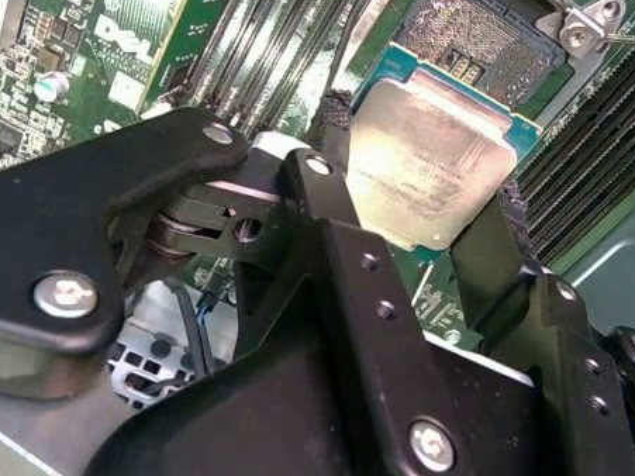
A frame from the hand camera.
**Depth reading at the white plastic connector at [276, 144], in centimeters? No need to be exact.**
12

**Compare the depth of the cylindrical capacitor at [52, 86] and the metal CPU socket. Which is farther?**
cylindrical capacitor

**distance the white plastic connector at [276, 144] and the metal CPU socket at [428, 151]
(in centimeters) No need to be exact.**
4

